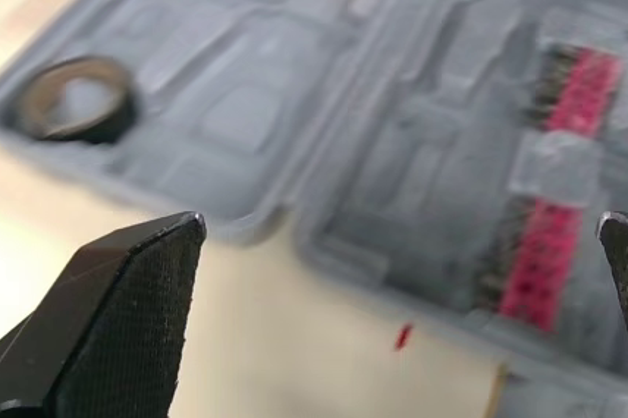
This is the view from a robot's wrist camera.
what is distance of the black tape roll to the camera Answer: 21.1 cm
will need to grip the black tape roll, how wide is it Answer: 4.4 cm
